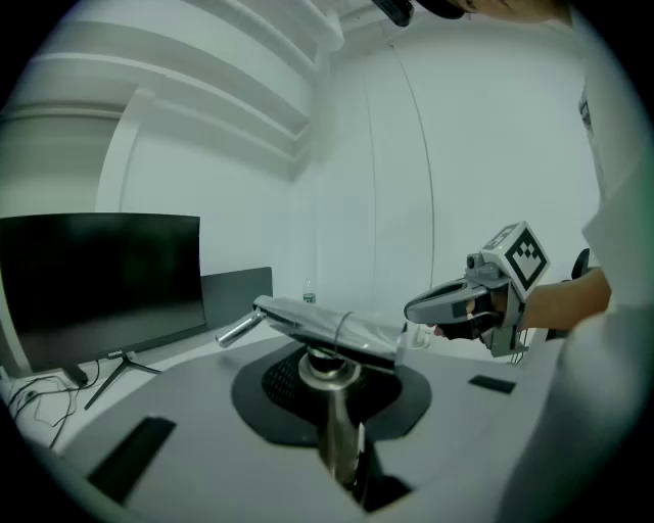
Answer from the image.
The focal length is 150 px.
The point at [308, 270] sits one thousand thirty-three millimetres from the camera.
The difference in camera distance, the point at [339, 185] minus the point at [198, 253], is five hundred twenty-nine millimetres.
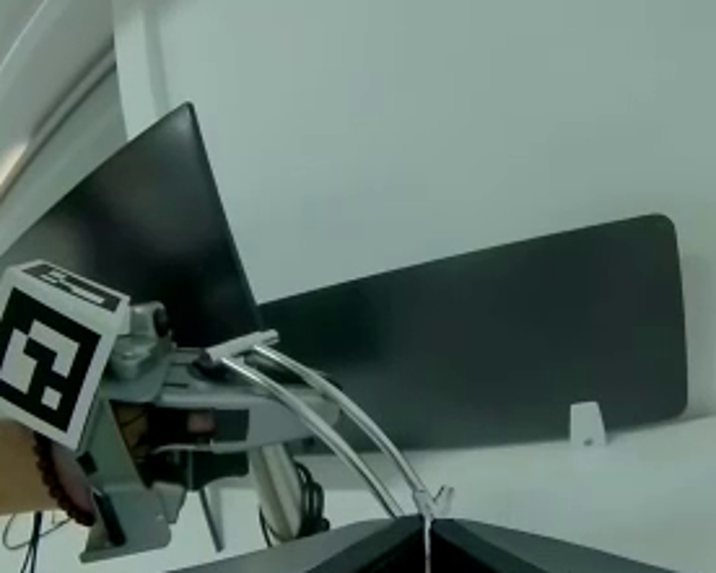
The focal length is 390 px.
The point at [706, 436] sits three hundred fourteen millimetres from the camera.
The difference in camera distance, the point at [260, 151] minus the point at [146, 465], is three hundred seventy-nine millimetres.
